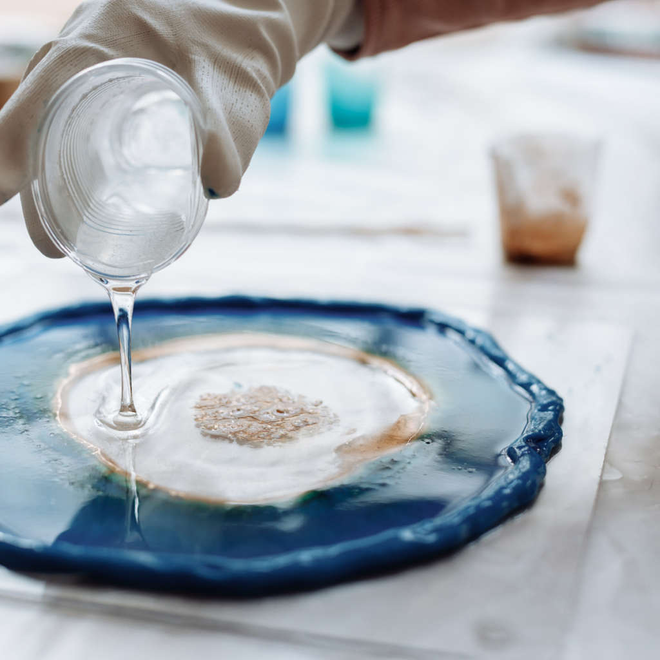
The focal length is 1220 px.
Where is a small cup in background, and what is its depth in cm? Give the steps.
Pixel: (544, 195)
Opposite edges: (539, 263), (549, 135)
Apparent span = sqrt((549 - 539)**2 + (263 - 135)**2) = 128 px
True span ~ 8.0 cm
Depth = focal length * true span / apparent span = 1220 * 8.0 / 128 = 76.2 cm
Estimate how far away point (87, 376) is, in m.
0.550
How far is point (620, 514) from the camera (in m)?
0.463
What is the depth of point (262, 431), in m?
0.500
